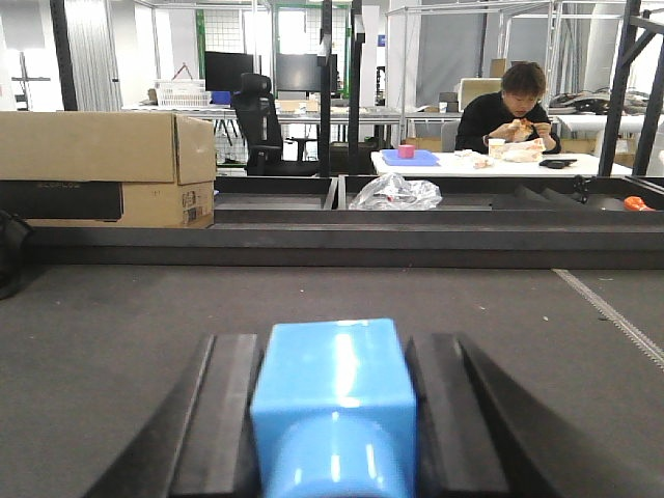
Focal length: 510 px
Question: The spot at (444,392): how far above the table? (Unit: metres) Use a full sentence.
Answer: Relative to the table, the height of the spot at (444,392) is 0.328m.

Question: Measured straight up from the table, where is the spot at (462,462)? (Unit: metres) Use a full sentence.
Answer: Relative to the table, the height of the spot at (462,462) is 0.327m.

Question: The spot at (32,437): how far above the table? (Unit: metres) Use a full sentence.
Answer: Relative to the table, the height of the spot at (32,437) is 0.000m.

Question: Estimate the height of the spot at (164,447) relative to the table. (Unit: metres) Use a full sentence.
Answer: The spot at (164,447) is 0.326m above the table.

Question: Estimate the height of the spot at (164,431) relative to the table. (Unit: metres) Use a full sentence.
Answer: Relative to the table, the height of the spot at (164,431) is 0.326m.

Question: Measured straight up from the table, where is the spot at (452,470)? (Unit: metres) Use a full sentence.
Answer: The spot at (452,470) is 0.327m above the table.

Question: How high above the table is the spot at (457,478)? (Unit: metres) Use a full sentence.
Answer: Measured up from the table, the spot at (457,478) is at 0.327m.

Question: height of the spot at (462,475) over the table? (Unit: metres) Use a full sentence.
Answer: Measured up from the table, the spot at (462,475) is at 0.327m.

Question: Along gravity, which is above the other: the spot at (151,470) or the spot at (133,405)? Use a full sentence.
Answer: The one that's higher is the spot at (151,470).

